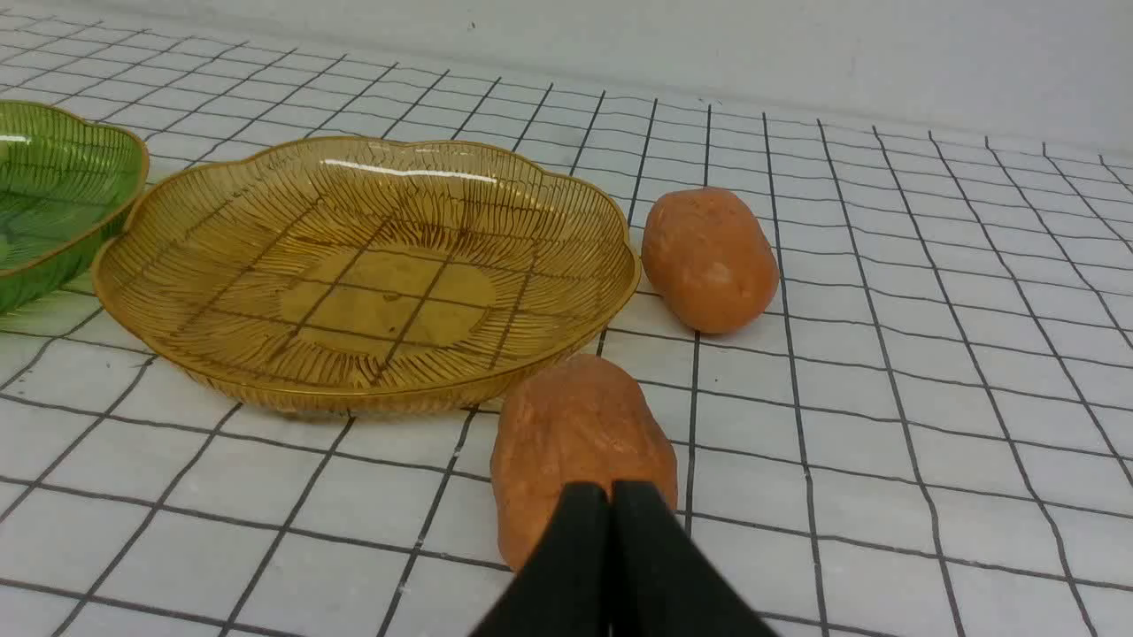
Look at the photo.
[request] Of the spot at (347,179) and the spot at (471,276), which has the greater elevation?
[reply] spot at (347,179)
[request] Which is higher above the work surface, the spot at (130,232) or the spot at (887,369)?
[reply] spot at (130,232)
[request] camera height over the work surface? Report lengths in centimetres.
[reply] 23.0
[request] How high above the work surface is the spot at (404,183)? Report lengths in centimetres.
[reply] 2.0
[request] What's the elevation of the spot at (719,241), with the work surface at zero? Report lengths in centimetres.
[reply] 5.4
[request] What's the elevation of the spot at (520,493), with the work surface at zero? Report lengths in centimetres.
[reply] 4.3
